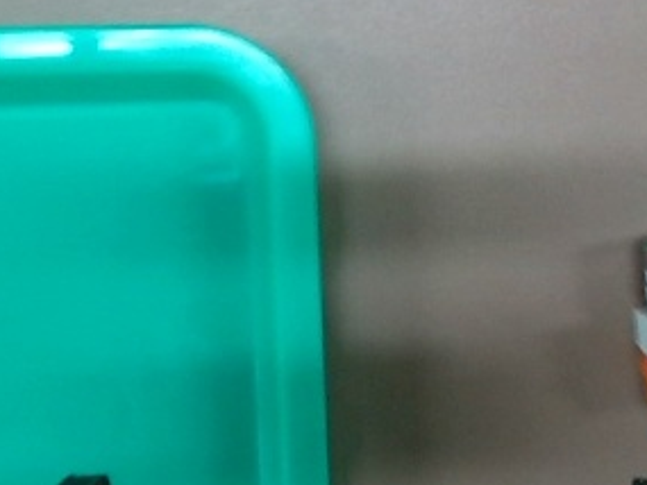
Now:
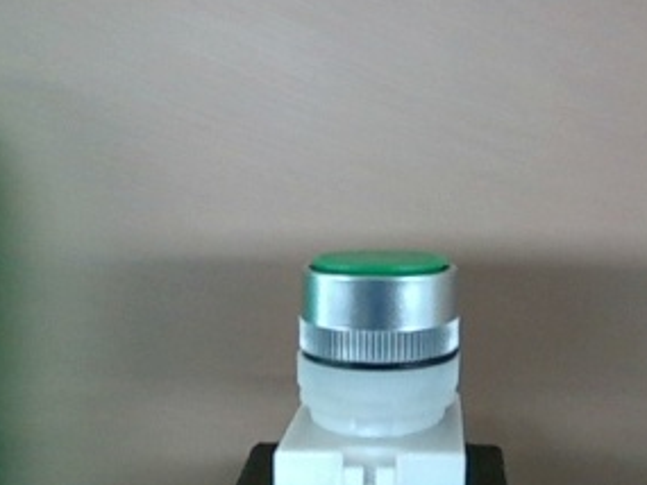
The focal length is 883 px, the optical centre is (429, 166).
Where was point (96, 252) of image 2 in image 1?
[388, 156]
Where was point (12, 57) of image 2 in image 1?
[322, 29]
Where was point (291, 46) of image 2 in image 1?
[507, 9]
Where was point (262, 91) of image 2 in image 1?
[490, 41]
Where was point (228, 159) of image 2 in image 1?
[470, 88]
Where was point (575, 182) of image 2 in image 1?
out of view
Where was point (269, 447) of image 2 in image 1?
on the gripper
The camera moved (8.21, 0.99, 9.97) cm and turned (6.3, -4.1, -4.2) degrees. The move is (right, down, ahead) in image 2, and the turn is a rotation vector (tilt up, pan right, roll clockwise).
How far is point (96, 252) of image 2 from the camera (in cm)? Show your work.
In image 1: (388, 156)
Lens distortion: small
Corrected for the turn = (388, 156) rotated by (-6.3, 4.1, 4.2) degrees = (448, 253)
Shift in x = 448 - 96 = 352 px
Pixels from centre = 448 - 429 = 19 px
Depth = (focal length · move right - pixels from centre · move ahead) / shift = (883 · 8.21 - 19 · 9.97) / 352 = (7249.43 - 189.43) / 352 = 7060 / 352 = 20.1 cm
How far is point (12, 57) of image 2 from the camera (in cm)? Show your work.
In image 1: (322, 29)
Lens distortion: small
Corrected for the turn = (322, 29) rotated by (-6.3, 4.1, 4.2) degrees = (393, 123)
Shift in x = 393 - 12 = 381 px
Pixels from centre = 393 - 429 = -36 px
Depth = (focal length · move right - pixels from centre · move ahead) / shift = (883 · 8.21 - (-36) · 9.97) / 381 = (7249.43 - (-358.92)) / 381 = 7608.35 / 381 = 20.0 cm
